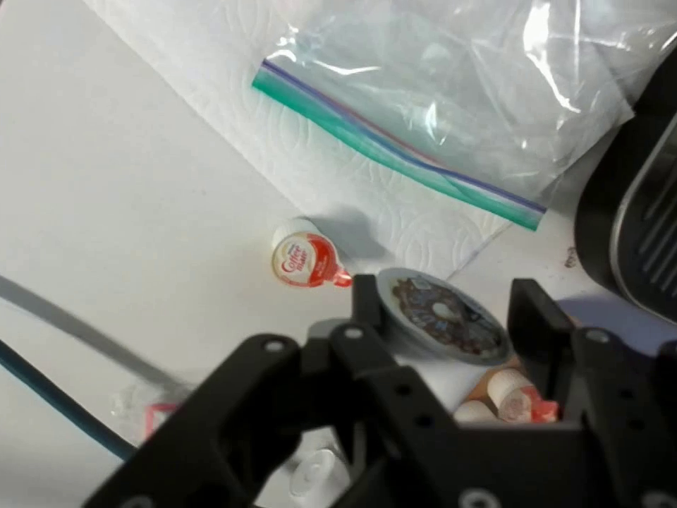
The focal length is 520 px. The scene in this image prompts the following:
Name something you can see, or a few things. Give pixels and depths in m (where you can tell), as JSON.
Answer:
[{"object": "creamer cup", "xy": [302, 258], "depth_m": 0.271}, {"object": "clear zip bag", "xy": [452, 99]}, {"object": "coffee pod", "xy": [447, 318], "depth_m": 0.166}, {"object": "paper towel", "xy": [190, 50], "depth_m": 0.250}]

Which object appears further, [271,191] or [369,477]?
[271,191]

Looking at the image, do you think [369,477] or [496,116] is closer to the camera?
[369,477]

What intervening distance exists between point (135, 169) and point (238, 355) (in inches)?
7.19

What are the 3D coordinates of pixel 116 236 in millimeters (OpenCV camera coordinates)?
(-117, -9, 275)

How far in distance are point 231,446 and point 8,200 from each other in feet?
0.751

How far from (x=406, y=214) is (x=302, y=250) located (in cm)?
7.1

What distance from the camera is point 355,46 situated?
10.39 inches

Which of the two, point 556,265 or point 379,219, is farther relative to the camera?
point 556,265

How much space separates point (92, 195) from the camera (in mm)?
266

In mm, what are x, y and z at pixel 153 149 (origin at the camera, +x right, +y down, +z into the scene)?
(-94, -53, 264)

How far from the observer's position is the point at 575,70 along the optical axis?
0.293 m

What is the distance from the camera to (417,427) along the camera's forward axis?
87 millimetres

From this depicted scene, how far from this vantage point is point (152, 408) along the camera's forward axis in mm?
309

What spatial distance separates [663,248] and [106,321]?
0.325 metres

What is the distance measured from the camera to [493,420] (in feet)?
1.096

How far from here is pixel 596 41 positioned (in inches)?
11.53

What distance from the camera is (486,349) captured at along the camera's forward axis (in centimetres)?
15.7
